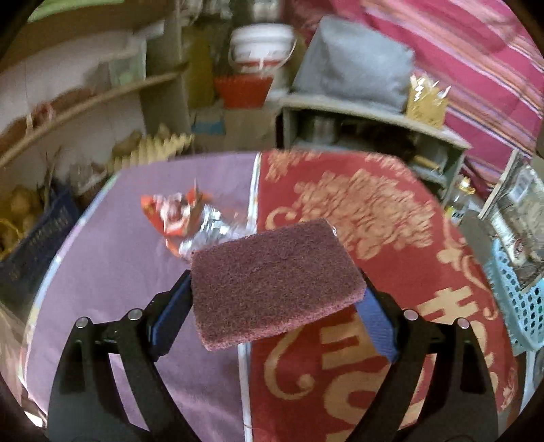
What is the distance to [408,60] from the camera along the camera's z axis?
0.481 meters

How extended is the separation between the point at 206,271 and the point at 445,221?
0.362 meters

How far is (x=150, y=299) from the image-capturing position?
0.189m

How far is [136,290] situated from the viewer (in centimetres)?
19.6

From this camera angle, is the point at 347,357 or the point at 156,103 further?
the point at 156,103

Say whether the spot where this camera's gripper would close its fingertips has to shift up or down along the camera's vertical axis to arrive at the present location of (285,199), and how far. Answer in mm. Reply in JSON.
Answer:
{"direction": "up", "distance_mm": 60}

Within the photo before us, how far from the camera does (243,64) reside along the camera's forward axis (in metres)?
0.748

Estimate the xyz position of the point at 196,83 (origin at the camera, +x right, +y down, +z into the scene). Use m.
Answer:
(-0.323, -0.566, 0.724)

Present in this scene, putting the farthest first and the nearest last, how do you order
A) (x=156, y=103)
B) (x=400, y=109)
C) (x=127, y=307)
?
(x=156, y=103)
(x=400, y=109)
(x=127, y=307)

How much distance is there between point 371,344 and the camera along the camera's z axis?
149 mm

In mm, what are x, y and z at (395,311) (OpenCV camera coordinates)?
(51, 39, 70)

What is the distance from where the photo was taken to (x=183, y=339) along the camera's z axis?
0.160 metres

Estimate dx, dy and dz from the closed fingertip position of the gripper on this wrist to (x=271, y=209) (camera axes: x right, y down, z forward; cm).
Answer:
(-0.1, -4.4, 17.0)

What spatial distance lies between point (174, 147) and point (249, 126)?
271 millimetres

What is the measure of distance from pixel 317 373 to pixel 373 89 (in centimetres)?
83.8

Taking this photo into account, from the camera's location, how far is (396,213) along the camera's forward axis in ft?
0.944

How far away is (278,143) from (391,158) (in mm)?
472

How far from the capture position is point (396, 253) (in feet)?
0.754

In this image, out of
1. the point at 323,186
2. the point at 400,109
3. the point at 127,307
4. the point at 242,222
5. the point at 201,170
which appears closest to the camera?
the point at 127,307

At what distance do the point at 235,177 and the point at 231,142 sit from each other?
41.1cm

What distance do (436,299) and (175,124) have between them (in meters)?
0.909

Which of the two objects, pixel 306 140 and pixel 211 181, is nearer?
pixel 211 181

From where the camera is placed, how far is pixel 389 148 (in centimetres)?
70.7

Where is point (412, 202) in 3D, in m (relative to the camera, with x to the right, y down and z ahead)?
(0.242, -0.025, 0.304)

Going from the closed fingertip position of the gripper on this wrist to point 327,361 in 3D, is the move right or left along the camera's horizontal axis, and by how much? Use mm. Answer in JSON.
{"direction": "right", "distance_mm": 47}

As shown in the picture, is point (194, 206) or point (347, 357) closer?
point (347, 357)

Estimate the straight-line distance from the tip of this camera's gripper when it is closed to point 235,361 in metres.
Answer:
0.098
